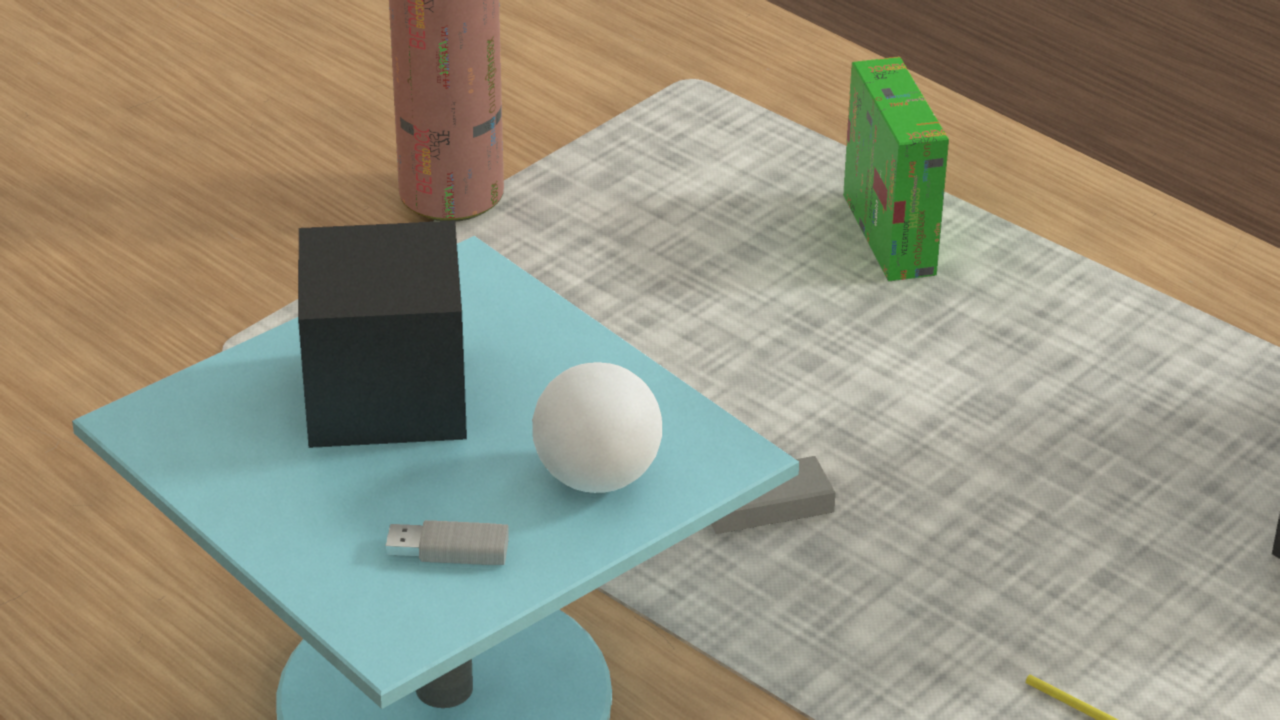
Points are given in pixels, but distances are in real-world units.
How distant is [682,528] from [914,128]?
37.6cm

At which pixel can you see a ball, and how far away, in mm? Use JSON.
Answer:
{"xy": [597, 427], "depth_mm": 958}

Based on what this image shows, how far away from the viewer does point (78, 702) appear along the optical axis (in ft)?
3.584

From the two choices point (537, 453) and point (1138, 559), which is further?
point (1138, 559)

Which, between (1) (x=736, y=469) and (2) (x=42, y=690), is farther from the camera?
(2) (x=42, y=690)

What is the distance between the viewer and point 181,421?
1021 mm

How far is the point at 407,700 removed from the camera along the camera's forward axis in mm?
1084

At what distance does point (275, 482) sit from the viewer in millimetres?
992

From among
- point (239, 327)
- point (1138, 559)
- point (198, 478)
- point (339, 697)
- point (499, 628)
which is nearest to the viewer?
point (499, 628)

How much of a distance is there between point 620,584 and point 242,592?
0.521ft

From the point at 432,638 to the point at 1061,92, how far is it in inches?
80.30

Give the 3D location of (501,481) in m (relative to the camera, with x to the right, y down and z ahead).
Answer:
(-0.050, 0.044, 0.994)

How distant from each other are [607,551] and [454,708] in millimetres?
150

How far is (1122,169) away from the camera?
9.008 ft

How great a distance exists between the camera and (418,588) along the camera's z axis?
94.7 cm

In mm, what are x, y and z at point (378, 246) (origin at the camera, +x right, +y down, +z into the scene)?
(-97, -42, 1011)

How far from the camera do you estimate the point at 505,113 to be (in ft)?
4.770

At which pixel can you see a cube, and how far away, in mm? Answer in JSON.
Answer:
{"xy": [381, 334], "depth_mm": 981}

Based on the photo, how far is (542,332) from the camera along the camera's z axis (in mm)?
1068
